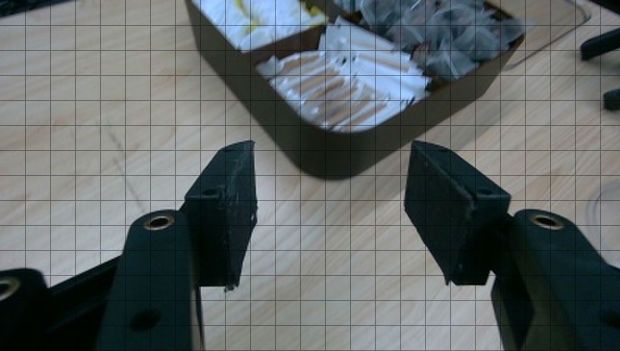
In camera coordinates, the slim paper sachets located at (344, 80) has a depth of 25.2 centimetres.
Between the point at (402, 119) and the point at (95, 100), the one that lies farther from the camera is the point at (95, 100).
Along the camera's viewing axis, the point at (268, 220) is 23.9 centimetres out.
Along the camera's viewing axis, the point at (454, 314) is 21.3 centimetres out.
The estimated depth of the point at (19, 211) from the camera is 22.8 centimetres.
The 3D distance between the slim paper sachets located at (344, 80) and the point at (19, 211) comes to 25.9 centimetres.
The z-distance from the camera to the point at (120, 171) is 25.2 centimetres.
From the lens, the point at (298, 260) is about 22.4 centimetres away.
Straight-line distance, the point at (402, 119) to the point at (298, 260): 12.9 centimetres.
